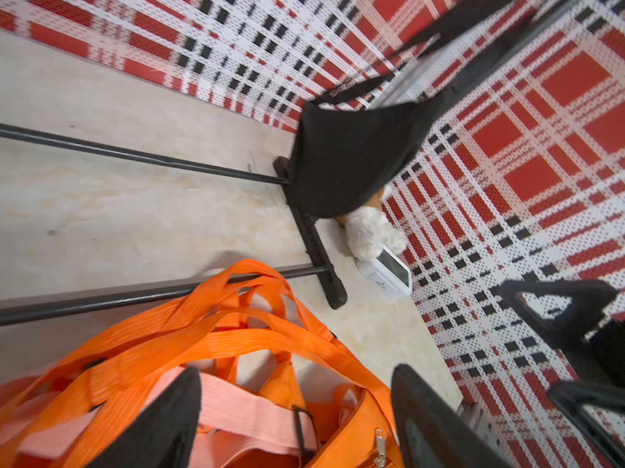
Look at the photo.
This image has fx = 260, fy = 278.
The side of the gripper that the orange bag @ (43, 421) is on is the left.
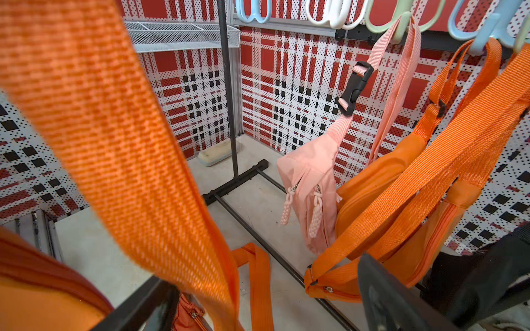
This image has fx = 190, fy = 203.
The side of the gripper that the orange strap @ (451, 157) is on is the right.
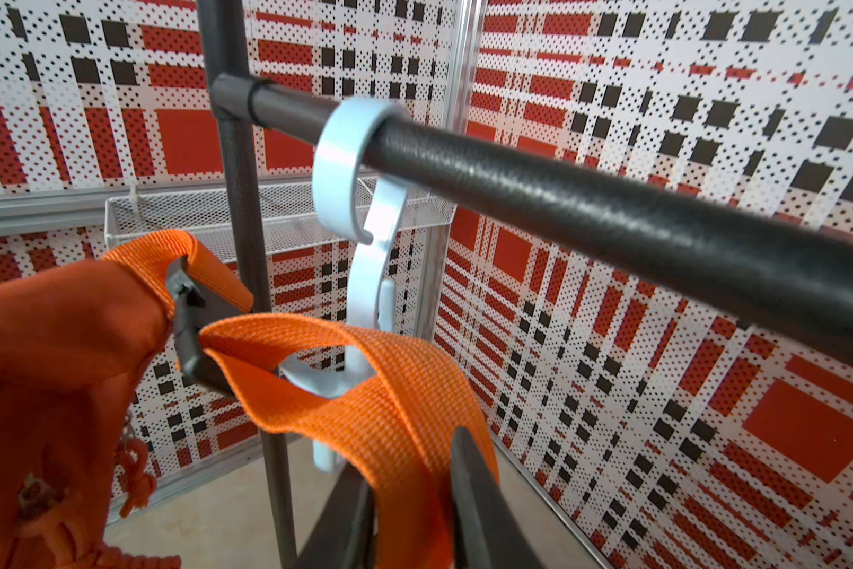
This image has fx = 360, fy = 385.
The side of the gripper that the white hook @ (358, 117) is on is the left.
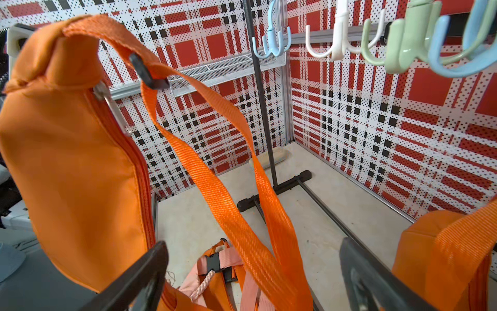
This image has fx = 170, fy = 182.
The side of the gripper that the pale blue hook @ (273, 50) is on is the right.
